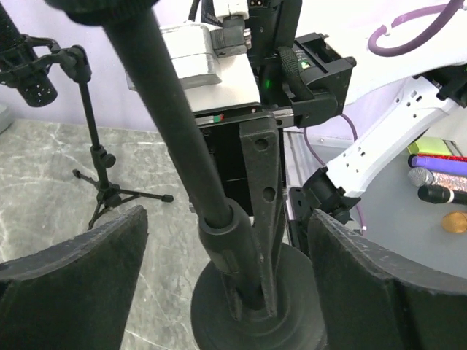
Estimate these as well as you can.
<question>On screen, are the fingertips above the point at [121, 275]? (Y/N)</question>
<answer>Y</answer>
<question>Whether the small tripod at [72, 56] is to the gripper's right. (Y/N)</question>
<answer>N</answer>
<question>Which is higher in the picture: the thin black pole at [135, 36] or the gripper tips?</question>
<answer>the thin black pole at [135, 36]</answer>
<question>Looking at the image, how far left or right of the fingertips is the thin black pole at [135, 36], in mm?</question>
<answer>left by 20 mm</answer>
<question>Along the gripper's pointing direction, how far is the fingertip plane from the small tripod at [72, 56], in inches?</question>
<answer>9.4 in</answer>
